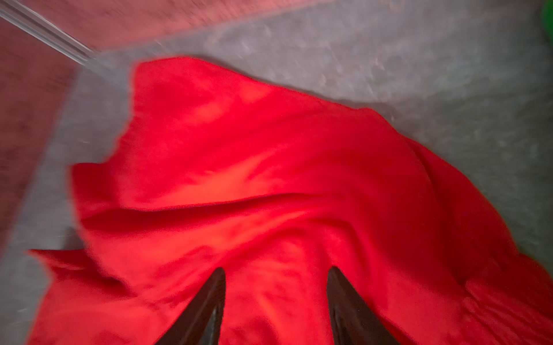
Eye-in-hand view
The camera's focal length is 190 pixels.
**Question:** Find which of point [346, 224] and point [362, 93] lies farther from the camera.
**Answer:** point [362, 93]

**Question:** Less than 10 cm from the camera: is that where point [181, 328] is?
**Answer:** yes

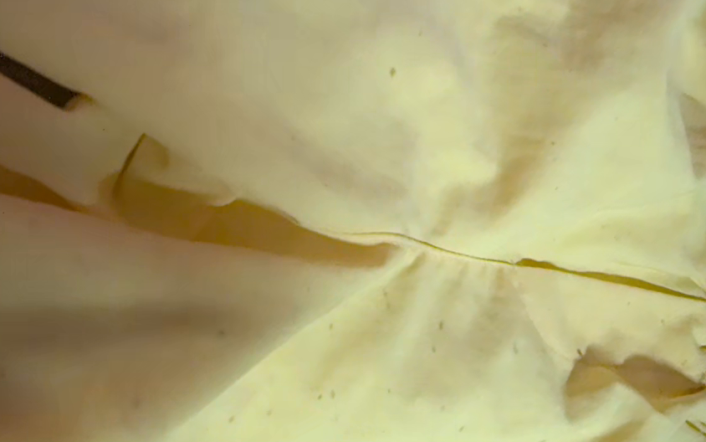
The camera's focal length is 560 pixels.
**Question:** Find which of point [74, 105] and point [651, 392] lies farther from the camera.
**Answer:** point [651, 392]

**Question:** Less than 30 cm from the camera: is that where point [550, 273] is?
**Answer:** yes

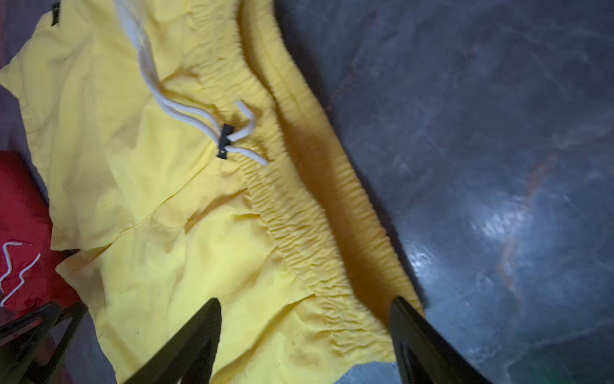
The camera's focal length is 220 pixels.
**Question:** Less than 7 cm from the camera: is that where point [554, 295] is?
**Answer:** no

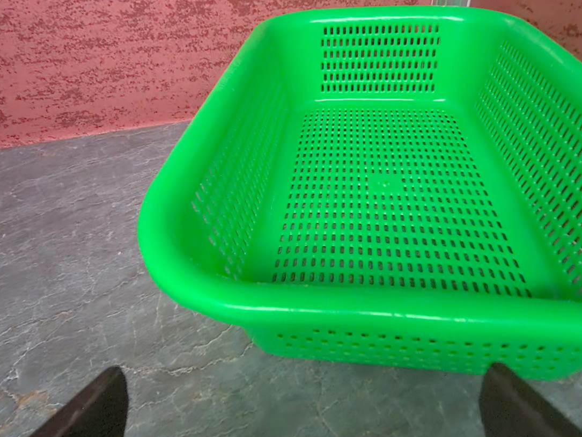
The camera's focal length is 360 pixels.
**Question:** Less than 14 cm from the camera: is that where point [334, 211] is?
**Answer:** no

